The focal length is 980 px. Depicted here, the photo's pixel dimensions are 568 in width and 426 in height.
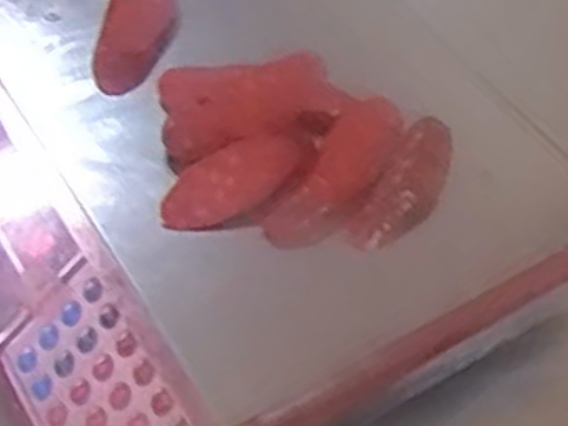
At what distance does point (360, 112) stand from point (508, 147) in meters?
0.595

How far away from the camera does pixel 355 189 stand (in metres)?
0.521

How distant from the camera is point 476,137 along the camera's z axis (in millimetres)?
1094

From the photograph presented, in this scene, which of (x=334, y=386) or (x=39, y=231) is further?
(x=39, y=231)

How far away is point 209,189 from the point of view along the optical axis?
20.05 inches

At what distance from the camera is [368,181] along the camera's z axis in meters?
0.523

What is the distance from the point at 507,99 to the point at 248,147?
66.3 cm

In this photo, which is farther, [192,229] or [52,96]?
[52,96]

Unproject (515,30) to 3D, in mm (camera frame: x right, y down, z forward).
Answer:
(256, -201, 1075)

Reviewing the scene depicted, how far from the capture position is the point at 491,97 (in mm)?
1114

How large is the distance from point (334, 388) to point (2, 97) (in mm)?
262

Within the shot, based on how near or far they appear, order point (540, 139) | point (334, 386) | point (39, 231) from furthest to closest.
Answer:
point (540, 139) → point (39, 231) → point (334, 386)

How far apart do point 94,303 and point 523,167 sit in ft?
2.319

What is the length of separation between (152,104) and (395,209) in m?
0.155

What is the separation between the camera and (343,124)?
0.537 metres

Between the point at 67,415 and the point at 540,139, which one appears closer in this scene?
the point at 67,415

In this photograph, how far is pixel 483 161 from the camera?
1.106 m

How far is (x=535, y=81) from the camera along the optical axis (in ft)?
3.604

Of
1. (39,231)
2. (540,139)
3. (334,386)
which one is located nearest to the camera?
(334,386)

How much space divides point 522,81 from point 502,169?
102 millimetres

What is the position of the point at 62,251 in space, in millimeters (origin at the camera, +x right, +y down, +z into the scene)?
(-120, 21, 536)

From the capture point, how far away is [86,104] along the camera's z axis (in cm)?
56.6

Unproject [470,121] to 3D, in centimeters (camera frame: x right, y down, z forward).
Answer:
(20.8, -10.3, 108.9)
